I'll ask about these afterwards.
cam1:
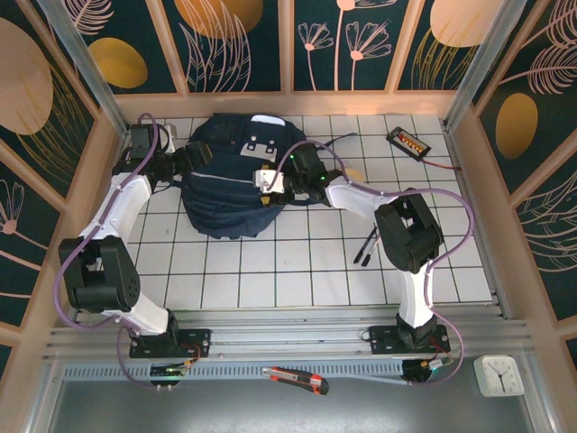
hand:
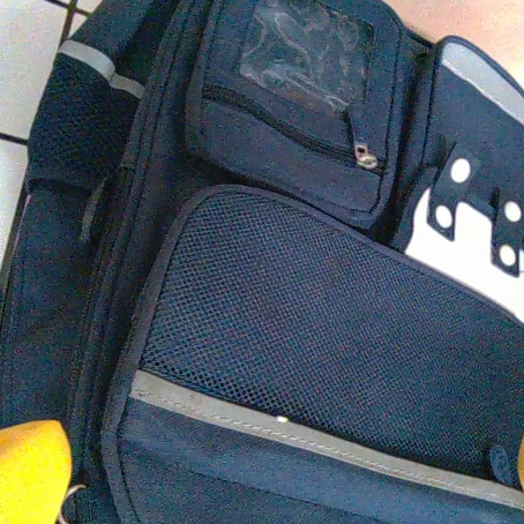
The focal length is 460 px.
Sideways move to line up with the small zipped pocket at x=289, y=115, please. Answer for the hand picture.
0.001 m left, approximately.
